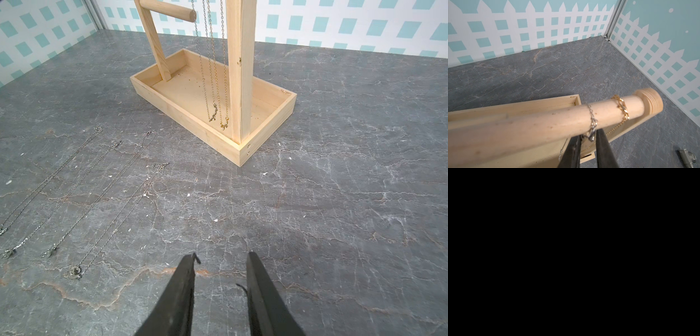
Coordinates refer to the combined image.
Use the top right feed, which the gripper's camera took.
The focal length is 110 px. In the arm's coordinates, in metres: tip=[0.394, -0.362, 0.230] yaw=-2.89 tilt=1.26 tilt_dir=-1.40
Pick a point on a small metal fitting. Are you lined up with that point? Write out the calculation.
Small metal fitting: at (686, 158)
Spot straight below the gripper: (586, 136)
Offset right in the picture ~ 0.346 m
Offset up in the picture ~ 0.030 m (measured in the arm's xy plane; from this camera angle, the point appears below the landing spot)
Picture right, in the arm's axes = (cos(yaw), sin(yaw)) = (cos(-2.89), sin(-2.89)) = (-0.969, -0.249)
Picture up, in the arm's axes = (-sin(yaw), cos(yaw)) = (0.249, -0.969)
Move = offset right * picture right + offset up * picture up = 0.346 * (-0.969, -0.249) + 0.030 * (0.249, -0.969) = (-0.328, -0.115) m
Goal = tip + move = (0.394, -0.362) + (-0.328, -0.115) = (0.066, -0.477) m
Length of the move = sqrt((-0.328)**2 + (-0.115)**2) = 0.348 m
Lined up (within 0.02 m)? 0.348 >= 0.02, so no
